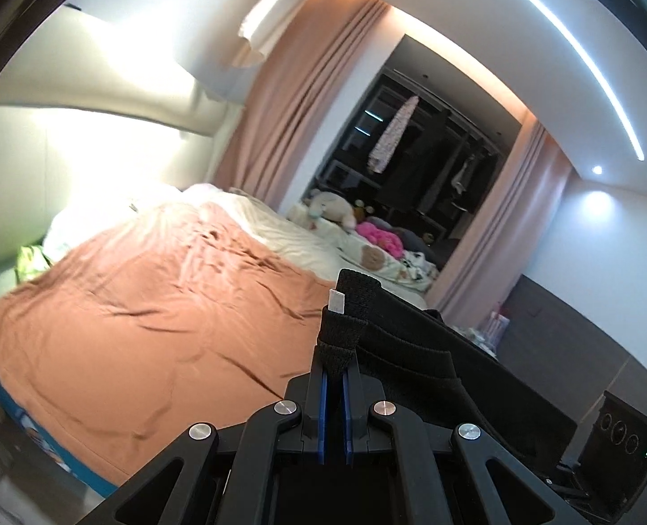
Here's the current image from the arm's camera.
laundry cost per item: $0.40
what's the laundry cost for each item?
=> $0.40 per item
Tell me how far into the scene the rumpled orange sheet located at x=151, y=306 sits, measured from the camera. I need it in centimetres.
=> 58 cm
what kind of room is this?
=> a bedroom
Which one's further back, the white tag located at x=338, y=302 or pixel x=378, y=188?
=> Pixel x=378, y=188
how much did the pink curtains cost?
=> i can't tell their price from a photo.
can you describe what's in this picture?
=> a gripper holds up a piece of black fabric in a bedroom, with a bed under an orange cover, pink curtains, and clothes hanging by a window behind it.
